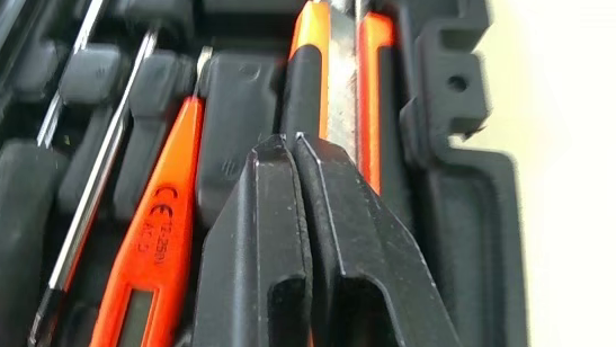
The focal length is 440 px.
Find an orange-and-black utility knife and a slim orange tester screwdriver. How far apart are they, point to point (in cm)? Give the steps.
Orange-and-black utility knife: at (339, 80), depth ≈ 12.2 cm
Slim orange tester screwdriver: at (149, 251), depth ≈ 10.4 cm
Difference across the image ≈ 6.4 cm
Depth difference = 12.2 - 10.4 = 1.8 cm
Total distance = sqrt(difference across the image^2 + depth difference^2) = sqrt(6.4^2 + 1.8^2) = 6.6 cm
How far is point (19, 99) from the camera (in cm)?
13.2
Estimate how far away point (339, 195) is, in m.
0.069
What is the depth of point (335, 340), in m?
0.061
